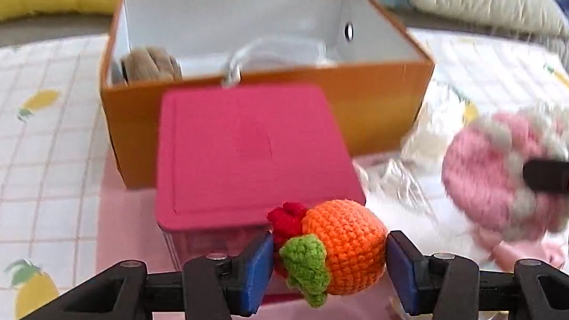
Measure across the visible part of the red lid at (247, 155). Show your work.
Physical size ~ 11.6 cm
Opposite edges: (157, 162), (345, 149)
Size in pixels = sqrt((345 - 157)**2 + (162 - 149)**2) = 188 px
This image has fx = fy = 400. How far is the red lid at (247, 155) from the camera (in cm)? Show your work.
Depth = focal length * physical size / size in pixels = 400 * 11.6 / 188 = 24.7 cm
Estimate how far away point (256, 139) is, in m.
0.24
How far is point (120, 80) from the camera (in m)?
0.31
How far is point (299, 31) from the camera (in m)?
0.52
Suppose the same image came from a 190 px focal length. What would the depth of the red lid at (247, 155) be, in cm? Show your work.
Depth = focal length * physical size / size in pixels = 190 * 11.6 / 188 = 11.7 cm
